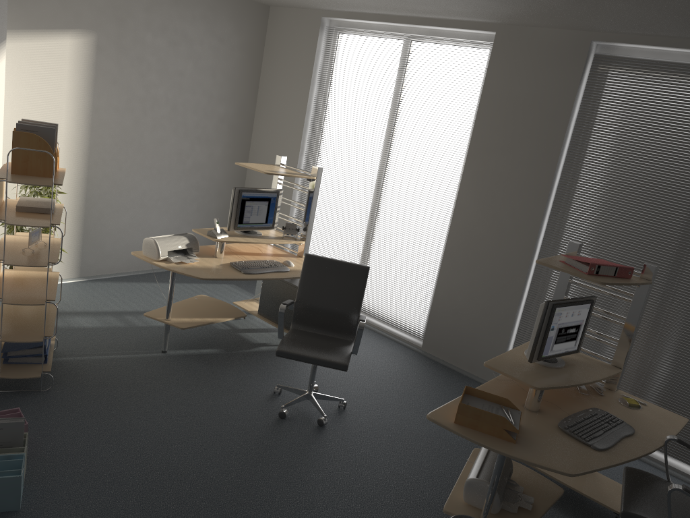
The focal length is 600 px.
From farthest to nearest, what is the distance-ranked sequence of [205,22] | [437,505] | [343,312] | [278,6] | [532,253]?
[278,6]
[205,22]
[532,253]
[343,312]
[437,505]

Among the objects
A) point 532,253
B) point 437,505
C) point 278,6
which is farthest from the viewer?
point 278,6

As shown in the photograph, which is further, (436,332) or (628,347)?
(436,332)

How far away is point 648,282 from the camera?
353 centimetres

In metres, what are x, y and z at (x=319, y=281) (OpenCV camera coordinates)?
(-0.19, 0.16, 4.35)

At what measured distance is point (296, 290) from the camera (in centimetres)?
518

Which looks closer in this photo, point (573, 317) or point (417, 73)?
point (573, 317)

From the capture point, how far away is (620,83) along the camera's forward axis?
175 inches

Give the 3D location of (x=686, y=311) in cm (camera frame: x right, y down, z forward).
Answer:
(246, 38, 430)

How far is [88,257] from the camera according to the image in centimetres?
588

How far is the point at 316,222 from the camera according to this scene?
6550 mm

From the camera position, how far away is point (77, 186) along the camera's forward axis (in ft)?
18.3

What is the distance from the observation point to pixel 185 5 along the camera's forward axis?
5842 millimetres

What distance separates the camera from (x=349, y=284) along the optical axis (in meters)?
4.34

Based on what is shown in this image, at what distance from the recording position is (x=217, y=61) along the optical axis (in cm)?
632

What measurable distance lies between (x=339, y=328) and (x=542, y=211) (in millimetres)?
1932

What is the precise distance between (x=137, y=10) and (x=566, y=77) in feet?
12.6

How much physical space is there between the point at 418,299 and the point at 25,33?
408cm

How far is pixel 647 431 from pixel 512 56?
307 cm

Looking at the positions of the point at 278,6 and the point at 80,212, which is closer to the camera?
the point at 80,212

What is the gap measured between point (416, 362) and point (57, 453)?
311 centimetres

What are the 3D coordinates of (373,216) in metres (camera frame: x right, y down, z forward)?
(0.29, -0.43, 6.01)

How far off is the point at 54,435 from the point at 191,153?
364cm
